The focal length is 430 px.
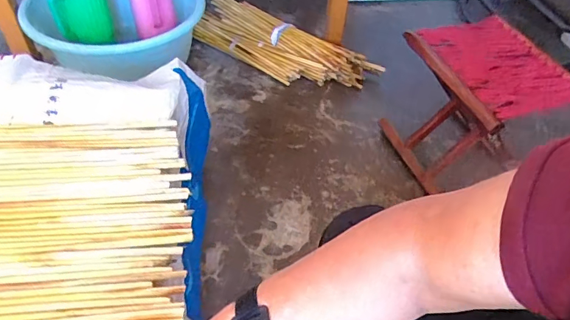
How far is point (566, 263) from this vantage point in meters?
0.218

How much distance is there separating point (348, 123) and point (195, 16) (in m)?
0.538

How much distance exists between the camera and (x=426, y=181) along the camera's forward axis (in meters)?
1.039

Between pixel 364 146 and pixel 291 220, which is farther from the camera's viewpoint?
pixel 364 146

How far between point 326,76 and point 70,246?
0.897 metres

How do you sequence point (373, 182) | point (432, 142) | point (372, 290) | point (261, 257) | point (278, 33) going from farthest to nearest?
point (278, 33) > point (432, 142) > point (373, 182) > point (261, 257) > point (372, 290)

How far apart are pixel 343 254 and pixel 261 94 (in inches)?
37.76

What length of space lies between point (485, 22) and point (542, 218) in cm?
90.6

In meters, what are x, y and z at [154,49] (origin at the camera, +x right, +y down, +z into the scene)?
(-0.335, -0.284, 1.103)

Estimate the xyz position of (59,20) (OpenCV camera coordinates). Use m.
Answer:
(-0.583, -0.361, 1.118)

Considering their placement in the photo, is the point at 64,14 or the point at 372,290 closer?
the point at 372,290

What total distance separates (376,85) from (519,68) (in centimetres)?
49.9

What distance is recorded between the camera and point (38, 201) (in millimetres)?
596

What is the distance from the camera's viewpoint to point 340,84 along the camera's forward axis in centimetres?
129.8

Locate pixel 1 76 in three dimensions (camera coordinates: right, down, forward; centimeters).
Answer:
(-50.6, -15.0, 77.1)

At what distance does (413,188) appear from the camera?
1003mm

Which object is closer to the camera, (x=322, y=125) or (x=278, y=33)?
(x=322, y=125)

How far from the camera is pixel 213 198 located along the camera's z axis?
3.227 feet

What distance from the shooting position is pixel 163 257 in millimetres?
554

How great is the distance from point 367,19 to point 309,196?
38.84 inches

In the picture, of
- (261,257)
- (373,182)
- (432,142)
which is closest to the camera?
(261,257)

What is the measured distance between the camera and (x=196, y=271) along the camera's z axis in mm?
688

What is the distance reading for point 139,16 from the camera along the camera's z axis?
1189 mm
